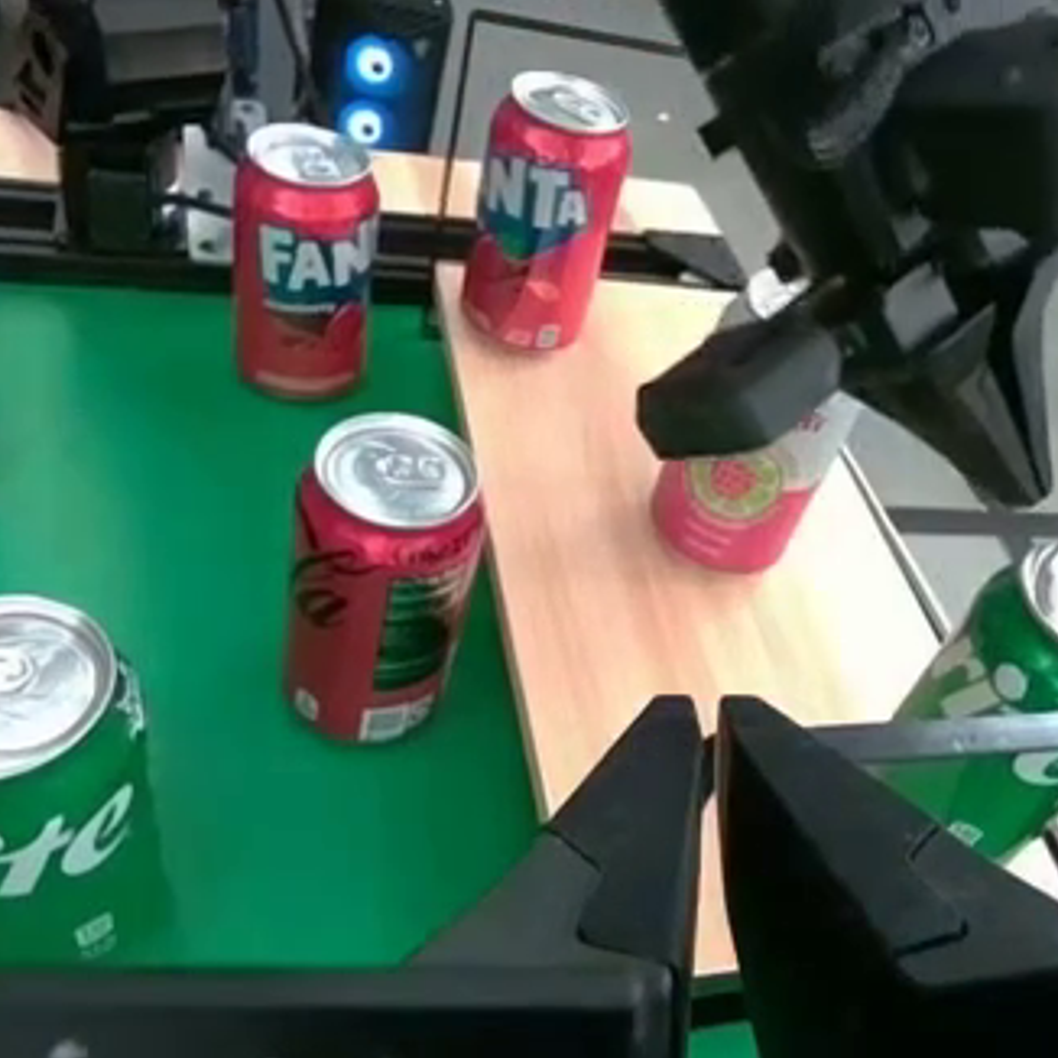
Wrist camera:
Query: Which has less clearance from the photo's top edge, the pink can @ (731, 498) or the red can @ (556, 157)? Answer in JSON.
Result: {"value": "the red can"}
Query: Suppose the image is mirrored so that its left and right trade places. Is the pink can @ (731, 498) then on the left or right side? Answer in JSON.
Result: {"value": "left"}
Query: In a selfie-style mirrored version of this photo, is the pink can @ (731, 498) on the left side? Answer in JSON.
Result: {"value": "yes"}
